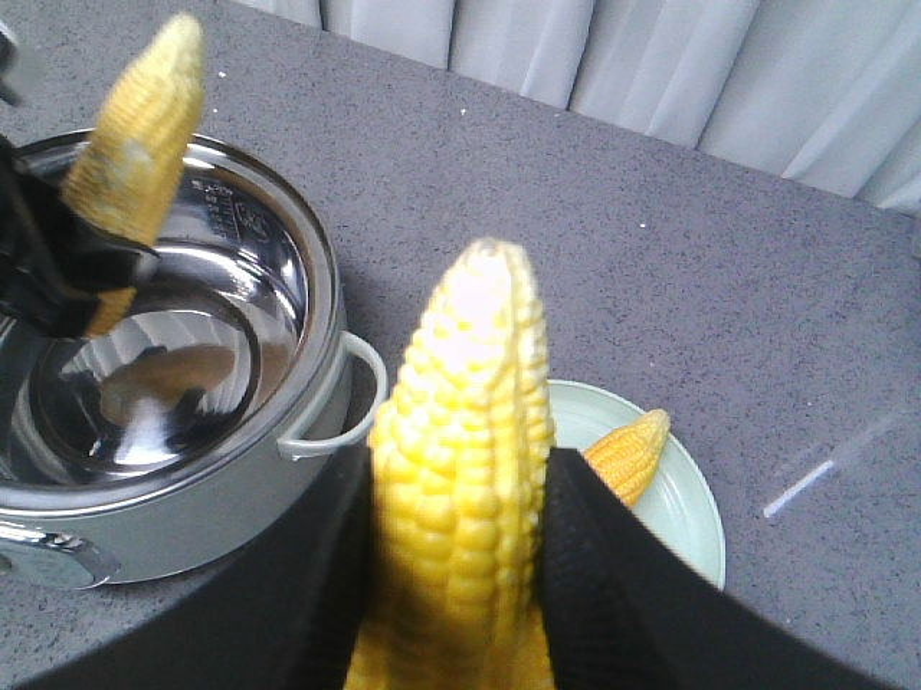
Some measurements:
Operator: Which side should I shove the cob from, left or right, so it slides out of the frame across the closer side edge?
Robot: right
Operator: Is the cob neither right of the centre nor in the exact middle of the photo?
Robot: yes
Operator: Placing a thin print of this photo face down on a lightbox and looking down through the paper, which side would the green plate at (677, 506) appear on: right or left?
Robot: left
